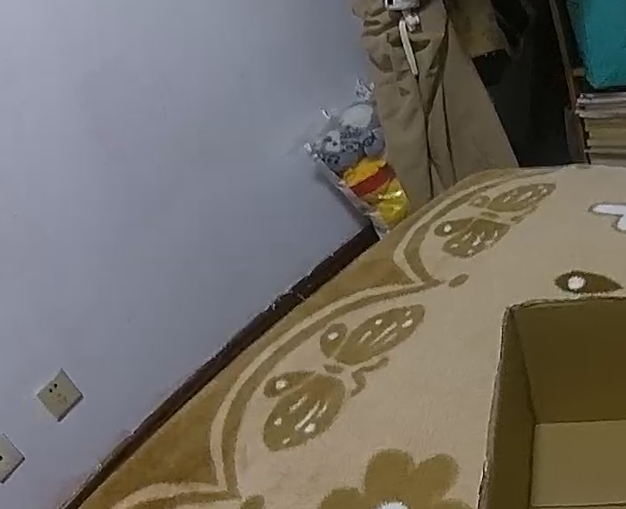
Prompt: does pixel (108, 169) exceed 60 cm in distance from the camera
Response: yes

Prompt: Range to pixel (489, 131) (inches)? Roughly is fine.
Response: 50

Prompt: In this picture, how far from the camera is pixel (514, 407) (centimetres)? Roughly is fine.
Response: 29

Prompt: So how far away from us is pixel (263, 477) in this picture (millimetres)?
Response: 418

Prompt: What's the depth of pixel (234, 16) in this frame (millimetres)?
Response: 1286

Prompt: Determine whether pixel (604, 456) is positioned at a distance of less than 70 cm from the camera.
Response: yes

